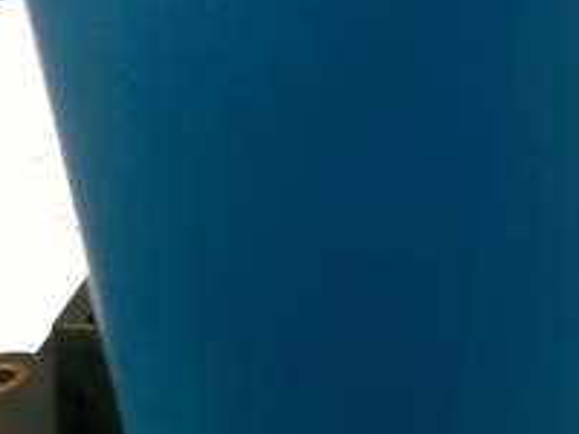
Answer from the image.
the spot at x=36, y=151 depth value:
241 mm
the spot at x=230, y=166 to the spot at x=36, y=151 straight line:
222 mm
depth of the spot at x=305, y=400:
51 mm
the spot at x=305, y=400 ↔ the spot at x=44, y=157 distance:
212 mm
